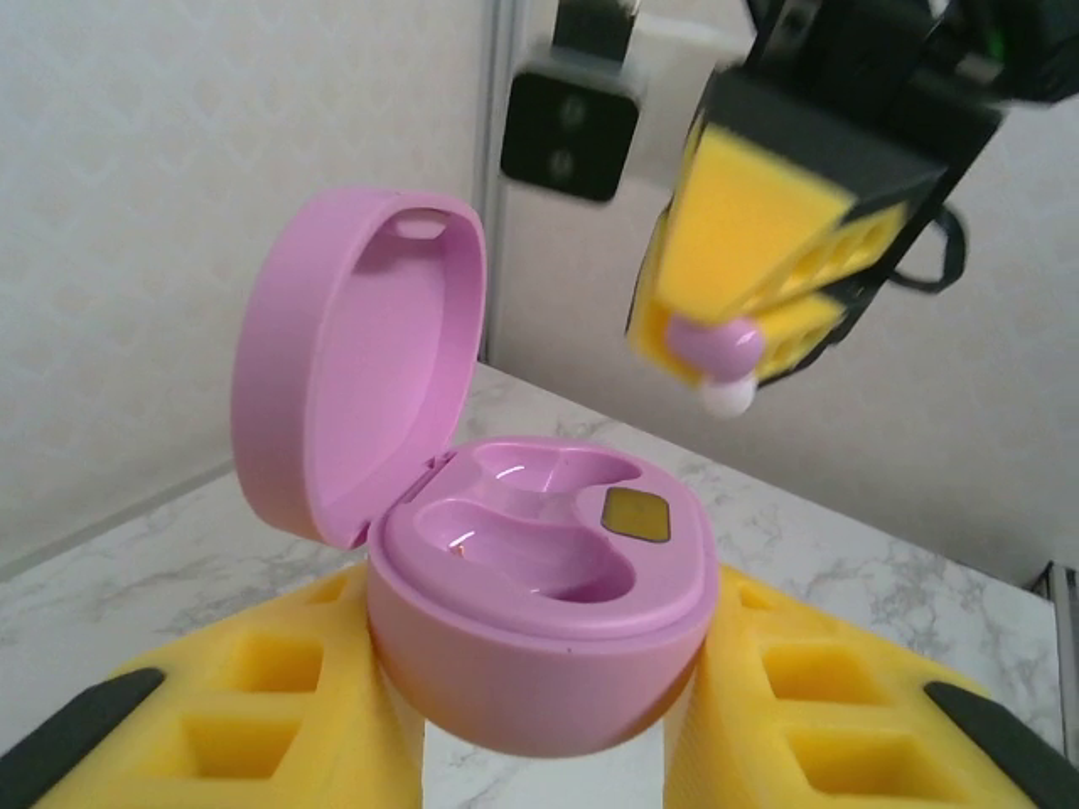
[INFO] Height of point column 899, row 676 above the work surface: 14.0 in.
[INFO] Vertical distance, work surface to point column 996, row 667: 0.0 in.
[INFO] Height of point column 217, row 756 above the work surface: 13.6 in.
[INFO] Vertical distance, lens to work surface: 16.0 in.
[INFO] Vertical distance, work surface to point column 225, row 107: 12.9 in.
